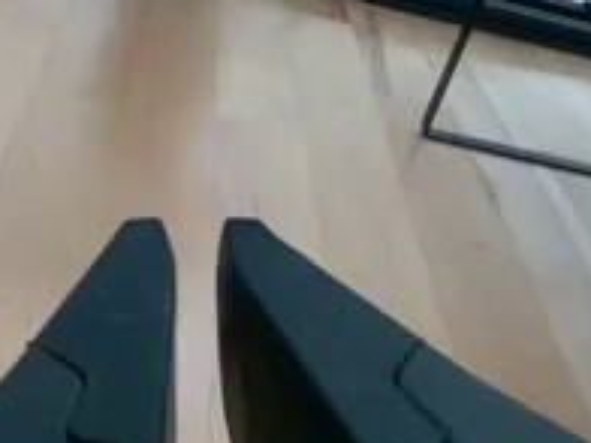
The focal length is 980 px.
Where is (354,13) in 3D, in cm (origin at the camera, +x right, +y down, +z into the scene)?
(4.1, -15.1, 71.9)

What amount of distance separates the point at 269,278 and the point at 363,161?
1.410ft

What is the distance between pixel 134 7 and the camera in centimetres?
60.8

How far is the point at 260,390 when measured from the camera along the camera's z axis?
0.283 ft

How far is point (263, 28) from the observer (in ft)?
2.106

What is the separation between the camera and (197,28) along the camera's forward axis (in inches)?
23.96

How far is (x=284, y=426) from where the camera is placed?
81mm

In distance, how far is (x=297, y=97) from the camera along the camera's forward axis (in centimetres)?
56.3

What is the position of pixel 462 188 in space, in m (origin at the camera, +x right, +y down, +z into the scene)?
(0.082, -0.018, 0.529)

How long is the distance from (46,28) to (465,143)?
0.807 feet

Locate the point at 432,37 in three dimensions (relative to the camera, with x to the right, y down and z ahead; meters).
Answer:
(0.095, -0.132, 0.721)

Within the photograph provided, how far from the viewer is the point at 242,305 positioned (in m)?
0.090

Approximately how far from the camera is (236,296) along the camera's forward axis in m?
0.091

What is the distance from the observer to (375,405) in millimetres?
70

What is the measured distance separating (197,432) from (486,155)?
0.308m
